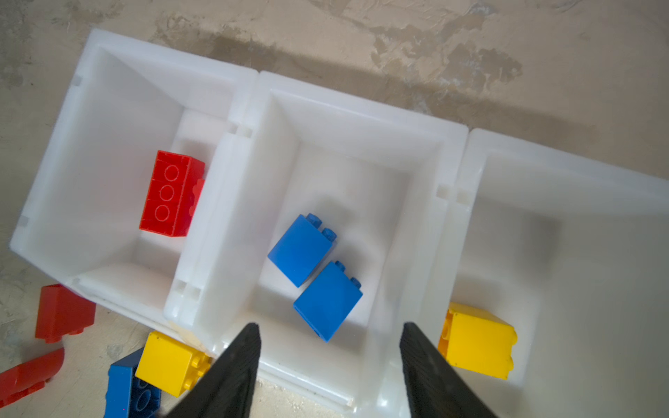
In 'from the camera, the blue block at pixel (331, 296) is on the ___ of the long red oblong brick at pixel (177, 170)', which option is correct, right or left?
right

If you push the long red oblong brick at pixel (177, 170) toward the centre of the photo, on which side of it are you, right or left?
left

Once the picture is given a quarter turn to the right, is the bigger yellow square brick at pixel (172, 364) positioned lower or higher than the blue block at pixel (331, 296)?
higher

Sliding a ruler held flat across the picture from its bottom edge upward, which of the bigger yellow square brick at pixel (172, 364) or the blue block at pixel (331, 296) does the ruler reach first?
the bigger yellow square brick

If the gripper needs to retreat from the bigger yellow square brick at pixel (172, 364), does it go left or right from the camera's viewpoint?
right

